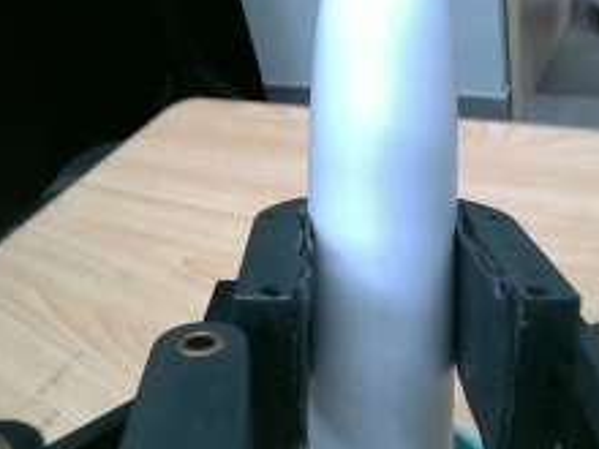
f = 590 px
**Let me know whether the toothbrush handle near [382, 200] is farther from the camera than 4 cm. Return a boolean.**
True

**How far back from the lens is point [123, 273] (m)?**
0.372 m.

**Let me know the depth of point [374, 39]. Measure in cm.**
8.8 cm.

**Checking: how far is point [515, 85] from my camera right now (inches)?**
54.7 in.

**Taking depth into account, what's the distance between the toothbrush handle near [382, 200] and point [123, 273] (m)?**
0.310 m.

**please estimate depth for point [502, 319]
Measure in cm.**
7.4 cm.

